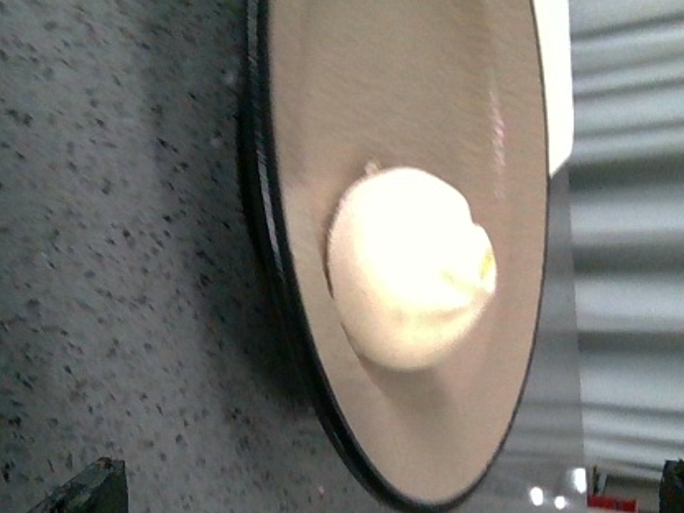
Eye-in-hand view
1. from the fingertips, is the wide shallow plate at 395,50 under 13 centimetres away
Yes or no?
no
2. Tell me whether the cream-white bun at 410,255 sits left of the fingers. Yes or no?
no
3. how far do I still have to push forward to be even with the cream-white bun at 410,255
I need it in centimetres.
Approximately 8 centimetres.
